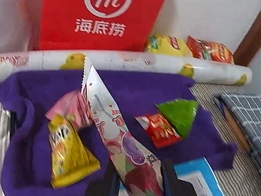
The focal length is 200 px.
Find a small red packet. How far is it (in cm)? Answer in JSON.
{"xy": [159, 130], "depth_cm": 31.7}
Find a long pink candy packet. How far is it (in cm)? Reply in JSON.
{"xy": [125, 145], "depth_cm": 11.1}
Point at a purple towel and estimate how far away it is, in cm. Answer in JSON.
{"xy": [29, 148], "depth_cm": 23.4}
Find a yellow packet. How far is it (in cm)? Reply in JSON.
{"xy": [70, 151], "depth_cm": 21.6}
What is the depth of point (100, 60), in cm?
34.0
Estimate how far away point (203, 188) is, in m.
0.22
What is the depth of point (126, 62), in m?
0.36
